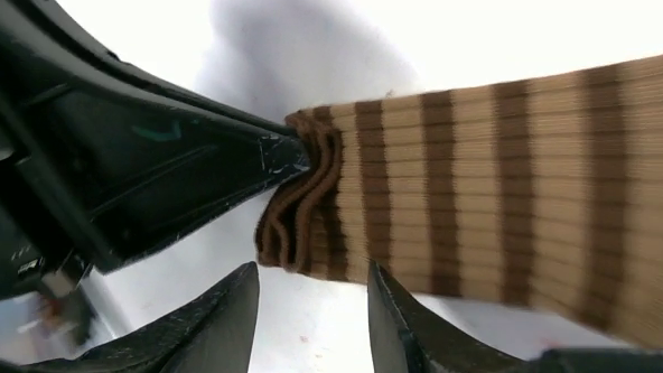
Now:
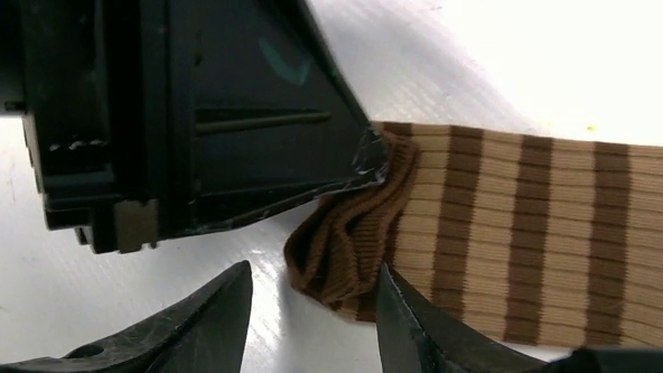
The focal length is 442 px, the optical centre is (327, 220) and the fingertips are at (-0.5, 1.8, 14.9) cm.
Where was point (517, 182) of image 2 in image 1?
[424, 146]
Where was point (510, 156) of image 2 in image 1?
[411, 121]
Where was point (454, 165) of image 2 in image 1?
[365, 141]
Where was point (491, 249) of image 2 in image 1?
[409, 215]
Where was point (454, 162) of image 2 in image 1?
[364, 139]
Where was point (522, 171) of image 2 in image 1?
[427, 134]
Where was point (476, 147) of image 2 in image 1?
[378, 121]
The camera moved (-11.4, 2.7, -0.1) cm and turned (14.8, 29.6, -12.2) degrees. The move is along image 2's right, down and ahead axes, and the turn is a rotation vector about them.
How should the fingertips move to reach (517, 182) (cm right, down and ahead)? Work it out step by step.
Same point in image 1: (424, 146)
Lens distortion: small
With the camera's turn undone = (424, 146) rotated by (-14.8, -29.6, 12.2) degrees = (192, 260)
Disparity in x = 192 - 517 = -325 px
Pixels from centre = 192 - 327 = -135 px
Depth = (focal length * move right - pixels from centre * move ahead) / disparity = (442 * (-11.4) - (-135) * (-0.1)) / (-325) = (-5038.8 - 13.5) / (-325) = -5052.3 / (-325) = 15.5 cm
Right of the camera = (x - centre x) * depth / focal length = (517 - 327) * 15.5 / 442 = 6.7 cm
Down from the camera = (y - centre y) * depth / focal length = (182 - 220) * 15.5 / 442 = -1.3 cm
Offset = (right, down, depth) - fingertips = (6.7, -1.3, 15.5) - (-0.5, 1.8, 14.9) = (7.2, -3.1, 0.6) cm
Would the fingertips close on that exact spot? no
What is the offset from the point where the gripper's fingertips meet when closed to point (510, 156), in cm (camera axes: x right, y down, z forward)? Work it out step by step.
Same point in image 1: (411, 121)
Lens distortion: small
With the camera's turn undone = (411, 121) rotated by (-14.8, -29.6, 12.2) degrees = (185, 232)
Disparity in x = 185 - 510 = -325 px
Pixels from centre = 185 - 327 = -142 px
Depth = (focal length * move right - pixels from centre * move ahead) / disparity = (442 * (-11.4) - (-142) * (-0.1)) / (-325) = (-5038.8 - 14.2) / (-325) = -5053 / (-325) = 15.5 cm
Right of the camera = (x - centre x) * depth / focal length = (510 - 327) * 15.5 / 442 = 6.4 cm
Down from the camera = (y - centre y) * depth / focal length = (156 - 220) * 15.5 / 442 = -2.2 cm
Offset = (right, down, depth) - fingertips = (6.4, -2.2, 15.5) - (-0.5, 1.8, 14.9) = (6.9, -4.0, 0.6) cm
Would the fingertips close on that exact spot? no
